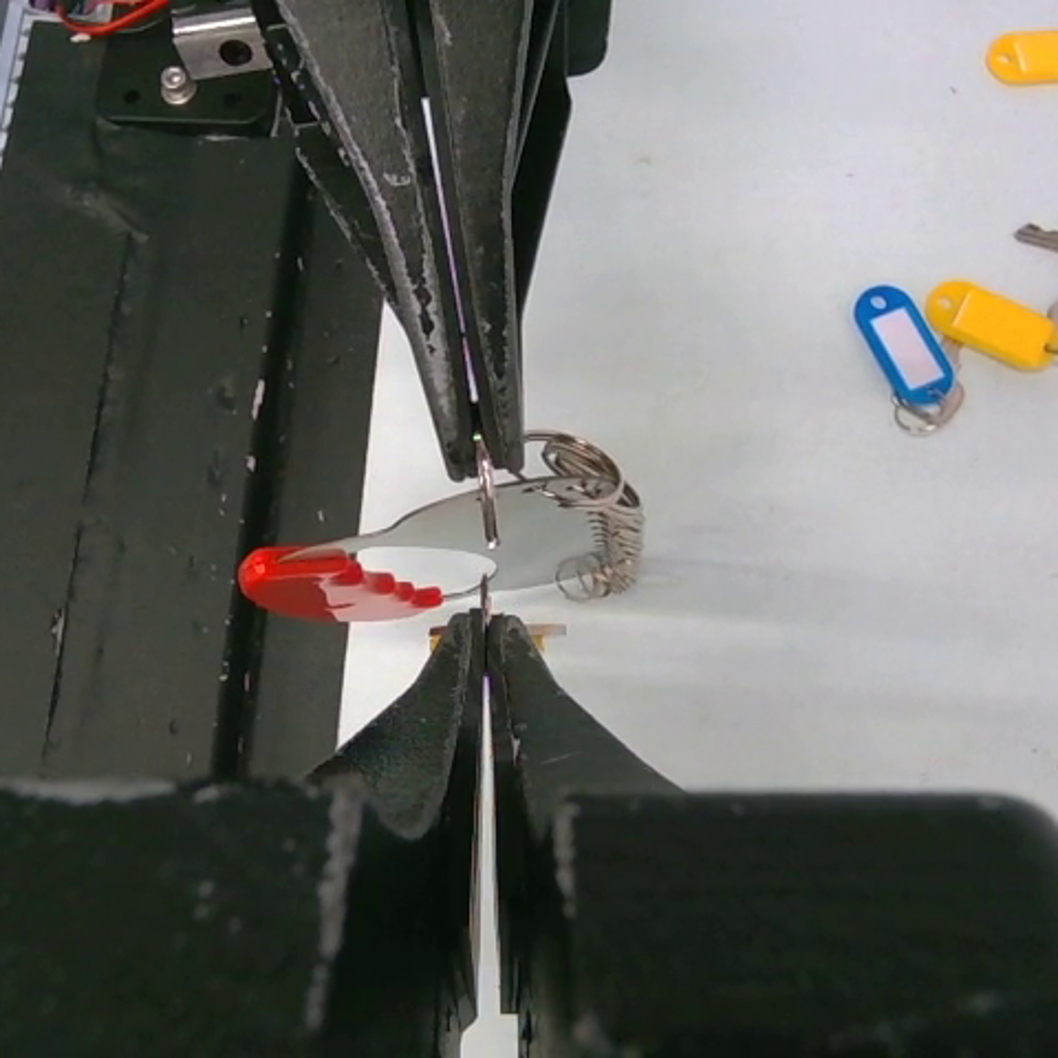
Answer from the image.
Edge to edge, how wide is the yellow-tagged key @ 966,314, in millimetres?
23
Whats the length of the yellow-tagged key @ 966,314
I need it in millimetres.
46
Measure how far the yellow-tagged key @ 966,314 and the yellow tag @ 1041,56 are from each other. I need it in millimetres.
112
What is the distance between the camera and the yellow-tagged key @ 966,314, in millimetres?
312
